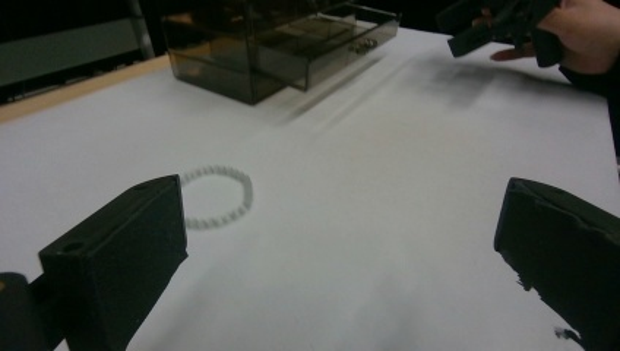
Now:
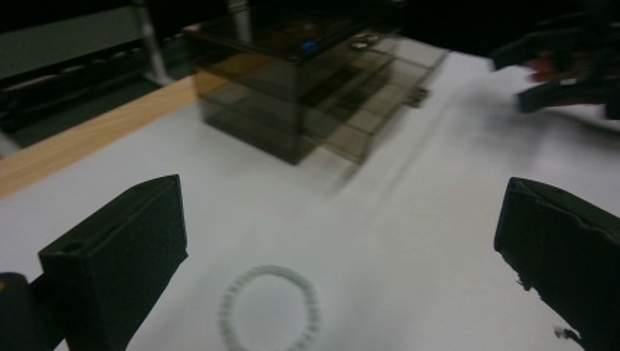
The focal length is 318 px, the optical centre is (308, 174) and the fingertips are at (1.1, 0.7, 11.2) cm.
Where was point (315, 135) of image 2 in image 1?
[267, 73]
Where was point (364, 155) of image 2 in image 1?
[308, 84]
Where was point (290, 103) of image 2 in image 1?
[242, 41]
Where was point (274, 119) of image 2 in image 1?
[231, 61]
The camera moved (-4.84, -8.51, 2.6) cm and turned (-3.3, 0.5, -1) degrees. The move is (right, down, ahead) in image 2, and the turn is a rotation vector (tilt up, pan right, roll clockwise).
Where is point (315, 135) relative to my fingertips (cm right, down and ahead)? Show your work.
Match in image 1: (267, 73)
Lens distortion: small
With the camera's turn undone = (267, 73) rotated by (3.3, -0.5, 1) degrees = (265, 52)
Disparity in y = 52 − 135 = -83 px
Pixels from centre = 52 − 174 = -122 px
Depth = (focal length × move down − pixels from centre × move ahead) / disparity = (318 × (-8.51) − (-122) × 2.6) / (-83) = (-2706.18 − (-317.2)) / (-83) = -2388.98 / (-83) = 28.8 cm
Right of the camera = (x − centre x) × depth / focal length = (315 − 308) × 28.8 / 318 = 0.6 cm
Down from the camera = (y − centre y) × depth / focal length = (135 − 174) × 28.8 / 318 = -3.5 cm
Offset = (right, down, depth) − fingertips = (0.6, -3.5, 28.8) − (1.1, 0.7, 11.2) = (-0.5, -4.2, 17.6) cm
Is that point where the fingertips would close? no
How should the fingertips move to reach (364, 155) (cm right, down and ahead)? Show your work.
Match in image 1: (308, 84)
Lens distortion: small
With the camera's turn undone = (308, 84) rotated by (3.3, -0.5, 1) degrees = (307, 64)
Disparity in y = 64 − 155 = -91 px
Pixels from centre = 64 − 174 = -110 px
Depth = (focal length × move down − pixels from centre × move ahead) / disparity = (318 × (-8.51) − (-110) × 2.6) / (-91) = (-2706.18 − (-286)) / (-91) = -2420.18 / (-91) = 26.6 cm
Right of the camera = (x − centre x) × depth / focal length = (364 − 308) × 26.6 / 318 = 4.7 cm
Down from the camera = (y − centre y) × depth / focal length = (155 − 174) × 26.6 / 318 = -1.6 cm
Offset = (right, down, depth) − fingertips = (4.7, -1.6, 26.6) − (1.1, 0.7, 11.2) = (3.6, -2.3, 15.4) cm
Is that point where the fingertips would close? no
